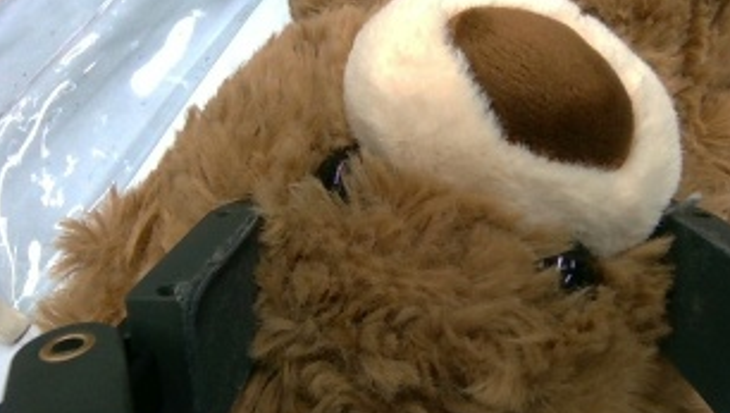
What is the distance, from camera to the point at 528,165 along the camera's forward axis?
0.247 ft

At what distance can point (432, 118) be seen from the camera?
7.7cm

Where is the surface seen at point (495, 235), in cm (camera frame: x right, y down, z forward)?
(2.0, 0.4, 7.8)

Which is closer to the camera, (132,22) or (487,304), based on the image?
(487,304)

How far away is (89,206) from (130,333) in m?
0.201

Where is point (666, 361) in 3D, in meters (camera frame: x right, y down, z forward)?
(0.051, 0.026, 0.084)

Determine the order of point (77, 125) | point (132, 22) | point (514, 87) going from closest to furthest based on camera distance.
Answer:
point (514, 87)
point (77, 125)
point (132, 22)

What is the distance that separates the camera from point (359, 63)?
8.4cm

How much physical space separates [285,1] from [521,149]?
0.865ft

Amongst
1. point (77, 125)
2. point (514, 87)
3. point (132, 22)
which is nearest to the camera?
point (514, 87)

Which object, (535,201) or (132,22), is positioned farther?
(132,22)

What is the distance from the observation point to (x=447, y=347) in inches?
3.03

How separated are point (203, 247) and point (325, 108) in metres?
0.031

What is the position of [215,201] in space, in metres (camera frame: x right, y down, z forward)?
(-0.026, -0.001, 0.094)

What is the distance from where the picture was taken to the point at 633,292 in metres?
0.081

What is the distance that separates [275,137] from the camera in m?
0.092

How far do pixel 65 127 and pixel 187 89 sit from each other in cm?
6.5

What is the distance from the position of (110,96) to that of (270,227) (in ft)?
0.786

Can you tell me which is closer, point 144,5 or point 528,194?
point 528,194

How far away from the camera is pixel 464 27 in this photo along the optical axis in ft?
0.260

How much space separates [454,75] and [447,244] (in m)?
0.026

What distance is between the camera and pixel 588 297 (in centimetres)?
8.0

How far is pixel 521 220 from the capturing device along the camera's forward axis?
0.256 feet
